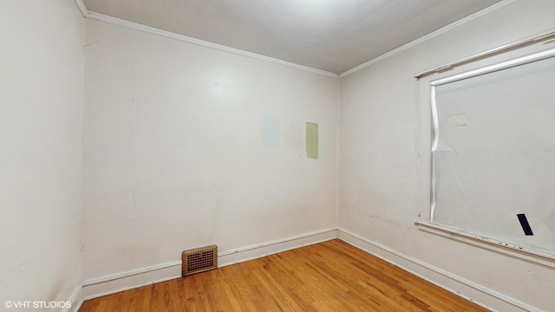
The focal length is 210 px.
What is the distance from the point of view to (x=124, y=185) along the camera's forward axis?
200cm

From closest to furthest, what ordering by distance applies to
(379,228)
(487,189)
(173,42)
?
(487,189) < (173,42) < (379,228)

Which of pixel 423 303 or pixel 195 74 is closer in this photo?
pixel 423 303

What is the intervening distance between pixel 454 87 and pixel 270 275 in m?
2.61

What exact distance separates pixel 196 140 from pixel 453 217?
268 centimetres

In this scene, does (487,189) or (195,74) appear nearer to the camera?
(487,189)

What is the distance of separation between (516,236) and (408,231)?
2.76 ft

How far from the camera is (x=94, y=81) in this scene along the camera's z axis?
1.89m

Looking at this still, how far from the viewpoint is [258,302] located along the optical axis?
1845 millimetres

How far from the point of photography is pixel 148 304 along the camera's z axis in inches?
70.6

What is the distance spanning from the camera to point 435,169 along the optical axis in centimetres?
216

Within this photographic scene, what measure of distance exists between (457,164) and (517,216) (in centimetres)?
55

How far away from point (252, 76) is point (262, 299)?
2.37 m

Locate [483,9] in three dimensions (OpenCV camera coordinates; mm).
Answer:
(1714, -1216, 1773)

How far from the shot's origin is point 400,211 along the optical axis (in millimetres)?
2459

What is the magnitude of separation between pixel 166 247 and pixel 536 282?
3.09 m

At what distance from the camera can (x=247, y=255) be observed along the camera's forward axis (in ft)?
8.46

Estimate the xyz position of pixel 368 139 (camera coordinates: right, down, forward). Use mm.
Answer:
(1216, -227, 2859)

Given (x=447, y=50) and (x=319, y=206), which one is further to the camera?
(x=319, y=206)

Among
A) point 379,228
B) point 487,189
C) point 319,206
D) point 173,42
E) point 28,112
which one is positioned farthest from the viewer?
point 319,206

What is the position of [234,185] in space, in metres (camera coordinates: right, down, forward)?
(-0.51, 0.34, 2.53)

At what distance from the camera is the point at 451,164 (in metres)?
2.04

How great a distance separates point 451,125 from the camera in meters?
2.04
